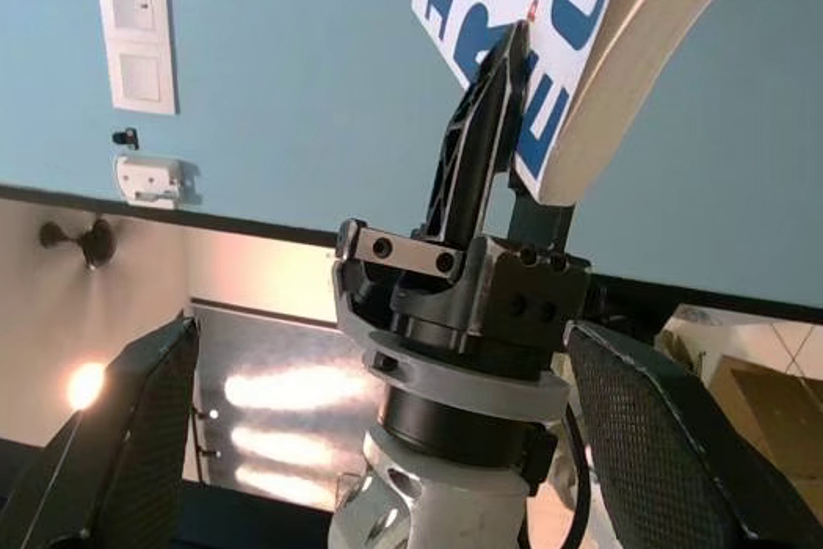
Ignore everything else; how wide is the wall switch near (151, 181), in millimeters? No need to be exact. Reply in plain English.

From the image, the width of the wall switch near (151, 181) is estimated at 87 millimeters.

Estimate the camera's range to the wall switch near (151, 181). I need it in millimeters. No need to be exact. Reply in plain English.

The camera is separated from the wall switch near (151, 181) by 806 millimeters.

